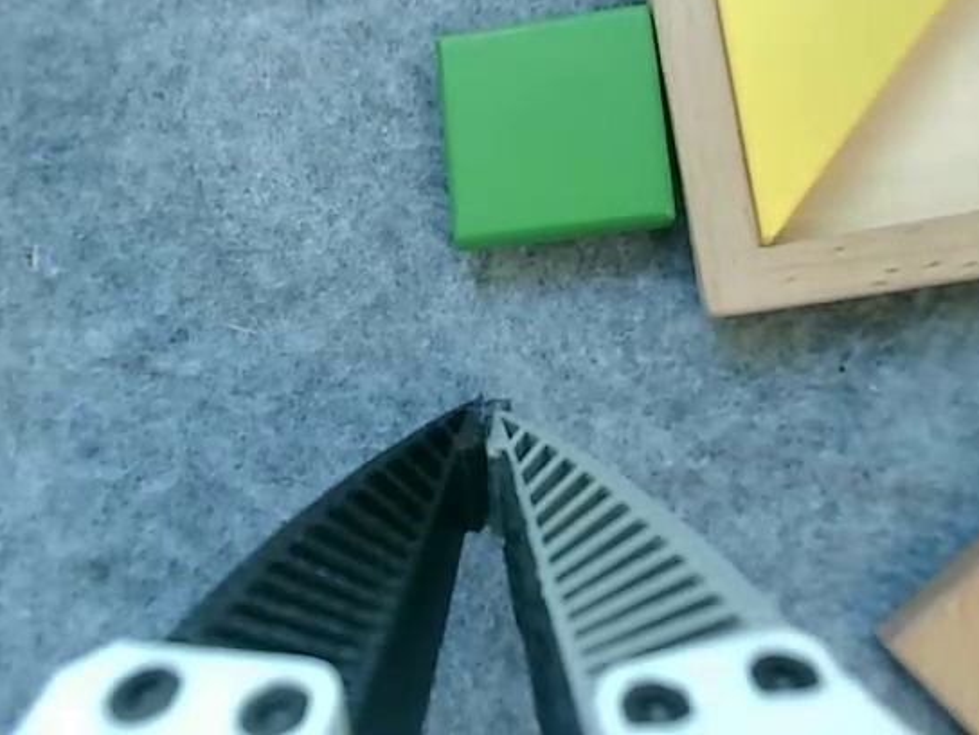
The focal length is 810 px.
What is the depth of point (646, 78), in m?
0.123
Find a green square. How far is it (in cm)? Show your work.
Pixel: (556, 123)
Edge pixels: (444, 142), (665, 114)
Size in the image = √((665 − 444)² + (142 − 114)²) = 223 px
True size ≈ 3.4 cm
Depth = focal length × true size ÷ size in the image = 810 × 3.4 ÷ 223 = 12.3 cm
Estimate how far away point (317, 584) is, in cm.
8.9
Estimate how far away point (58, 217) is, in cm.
14.3
